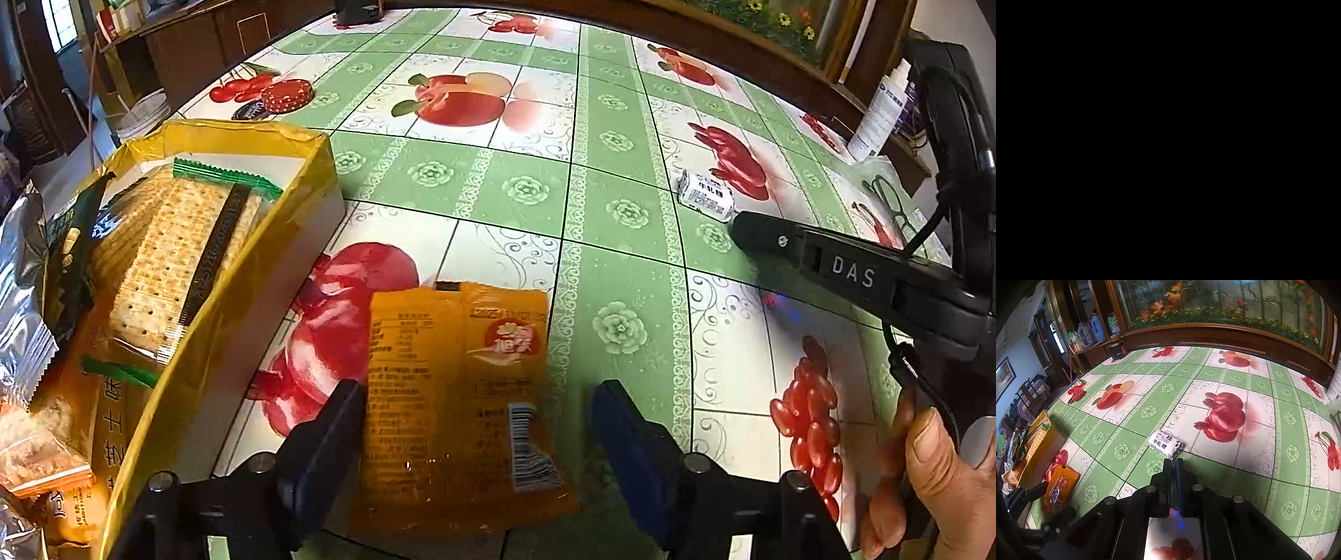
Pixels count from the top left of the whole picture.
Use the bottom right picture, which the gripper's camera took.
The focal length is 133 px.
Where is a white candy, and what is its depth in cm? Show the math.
Location: (1165, 444)
Edges: (1150, 433), (1180, 452)
Size in pixels = sqrt((1180 - 1150)^2 + (452 - 433)^2) = 36 px
Real size: about 3.9 cm
Depth = focal length * real size / size in pixels = 133 * 3.9 / 36 = 14.4 cm
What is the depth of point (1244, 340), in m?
0.663
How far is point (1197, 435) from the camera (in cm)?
14.8
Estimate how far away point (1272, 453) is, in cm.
11.5
